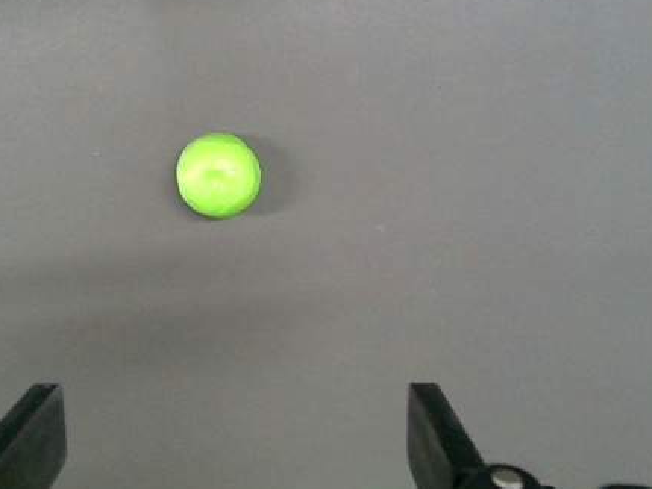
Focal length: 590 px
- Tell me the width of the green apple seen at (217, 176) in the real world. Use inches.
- around 3.0 in
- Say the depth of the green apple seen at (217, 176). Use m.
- around 0.519 m
